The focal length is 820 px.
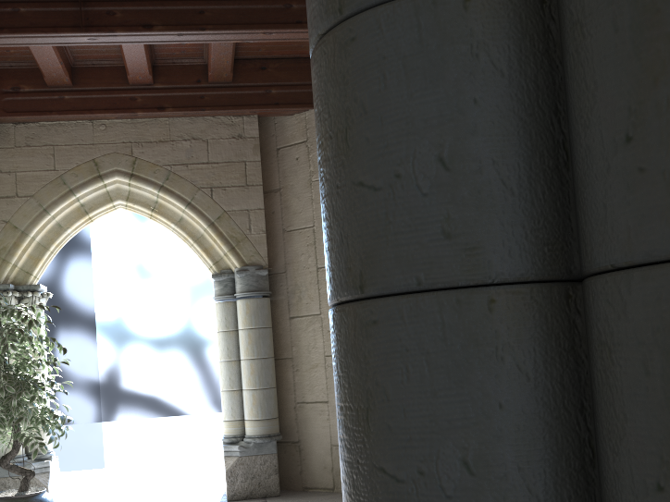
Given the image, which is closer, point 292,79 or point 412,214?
point 412,214

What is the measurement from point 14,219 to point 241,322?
184cm

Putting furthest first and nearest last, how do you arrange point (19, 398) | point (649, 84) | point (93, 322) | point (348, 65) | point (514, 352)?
1. point (93, 322)
2. point (19, 398)
3. point (348, 65)
4. point (514, 352)
5. point (649, 84)

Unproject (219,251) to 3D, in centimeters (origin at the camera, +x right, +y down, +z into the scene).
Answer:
(-89, 0, 636)

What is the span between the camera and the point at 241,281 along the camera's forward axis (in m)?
6.26

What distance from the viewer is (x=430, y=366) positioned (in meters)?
0.62

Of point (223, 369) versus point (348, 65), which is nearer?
point (348, 65)

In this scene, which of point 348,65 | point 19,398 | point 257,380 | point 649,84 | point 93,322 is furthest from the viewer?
point 93,322

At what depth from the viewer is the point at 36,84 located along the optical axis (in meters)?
6.09

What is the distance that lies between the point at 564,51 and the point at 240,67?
19.4 feet

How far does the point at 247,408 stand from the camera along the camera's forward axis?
6150mm

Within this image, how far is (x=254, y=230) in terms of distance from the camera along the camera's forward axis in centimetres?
633

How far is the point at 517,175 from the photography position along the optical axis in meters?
0.63

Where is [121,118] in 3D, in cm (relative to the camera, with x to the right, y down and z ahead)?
(-161, -99, 626)

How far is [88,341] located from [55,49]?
324cm

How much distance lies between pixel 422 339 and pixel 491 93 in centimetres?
19

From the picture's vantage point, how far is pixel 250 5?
487cm

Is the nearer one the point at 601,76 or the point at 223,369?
the point at 601,76

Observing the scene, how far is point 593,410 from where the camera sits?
61cm

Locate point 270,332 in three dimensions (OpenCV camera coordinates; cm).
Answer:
(-50, 63, 627)

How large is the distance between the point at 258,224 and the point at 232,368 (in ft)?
3.72

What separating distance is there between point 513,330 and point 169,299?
7597mm

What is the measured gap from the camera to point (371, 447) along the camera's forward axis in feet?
2.15
